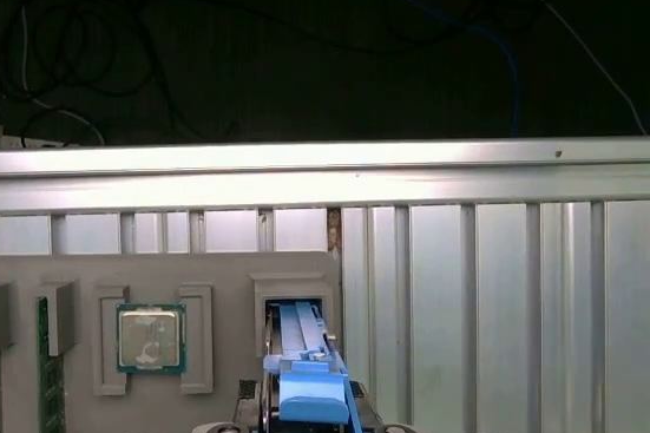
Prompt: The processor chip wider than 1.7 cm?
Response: yes

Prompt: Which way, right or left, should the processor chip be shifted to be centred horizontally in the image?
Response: right

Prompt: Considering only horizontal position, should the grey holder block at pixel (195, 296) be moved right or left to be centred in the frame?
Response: right

